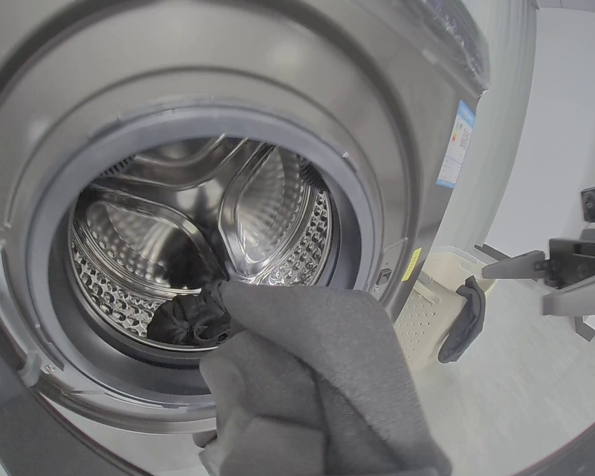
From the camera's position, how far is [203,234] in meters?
0.443

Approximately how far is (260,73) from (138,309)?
46.1 centimetres

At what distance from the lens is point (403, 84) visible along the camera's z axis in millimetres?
144

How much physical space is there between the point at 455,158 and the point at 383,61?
0.585ft

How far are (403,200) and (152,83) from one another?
0.797ft

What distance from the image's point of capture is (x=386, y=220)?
232 millimetres

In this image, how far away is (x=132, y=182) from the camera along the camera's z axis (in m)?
0.343

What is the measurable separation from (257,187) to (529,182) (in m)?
2.400

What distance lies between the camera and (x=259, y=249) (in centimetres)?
53.0

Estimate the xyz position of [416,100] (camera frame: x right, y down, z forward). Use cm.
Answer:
(10.5, -12.4, 15.7)

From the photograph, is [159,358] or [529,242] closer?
[159,358]

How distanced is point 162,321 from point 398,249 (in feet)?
1.399

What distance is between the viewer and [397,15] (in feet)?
0.347

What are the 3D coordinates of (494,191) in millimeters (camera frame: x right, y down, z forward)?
(1655, -366, 1390)

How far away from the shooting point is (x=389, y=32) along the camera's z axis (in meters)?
0.113

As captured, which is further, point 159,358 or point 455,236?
point 455,236

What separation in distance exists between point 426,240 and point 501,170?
1877 millimetres

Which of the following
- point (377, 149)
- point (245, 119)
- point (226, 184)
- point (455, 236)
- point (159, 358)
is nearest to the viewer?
point (245, 119)

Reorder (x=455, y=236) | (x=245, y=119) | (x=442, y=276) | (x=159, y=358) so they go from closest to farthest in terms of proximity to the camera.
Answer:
(x=245, y=119) < (x=159, y=358) < (x=442, y=276) < (x=455, y=236)

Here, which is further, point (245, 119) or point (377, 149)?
point (377, 149)

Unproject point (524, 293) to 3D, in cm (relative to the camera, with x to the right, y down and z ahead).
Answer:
(173.1, 49.2, 115.7)

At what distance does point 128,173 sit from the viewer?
334 millimetres

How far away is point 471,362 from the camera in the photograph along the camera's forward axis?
64.5 cm
